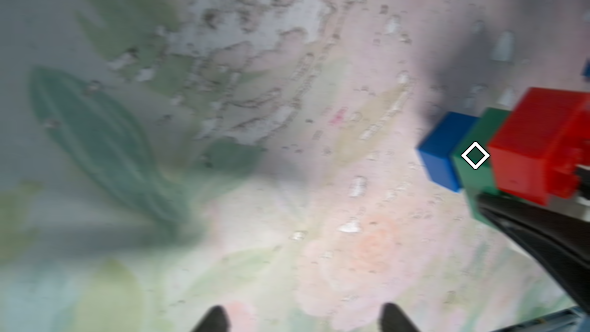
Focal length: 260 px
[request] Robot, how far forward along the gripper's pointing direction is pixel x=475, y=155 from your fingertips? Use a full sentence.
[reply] Depth-wise, along the approach, pixel x=475, y=155 lies in front of the fingers by 0.049m.
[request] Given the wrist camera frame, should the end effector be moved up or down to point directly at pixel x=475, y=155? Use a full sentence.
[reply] In this camera frame, the fingers aim at pixel x=475, y=155 once they move up.
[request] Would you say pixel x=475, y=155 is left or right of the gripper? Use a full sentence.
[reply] The side of the gripper that pixel x=475, y=155 is on is the right.
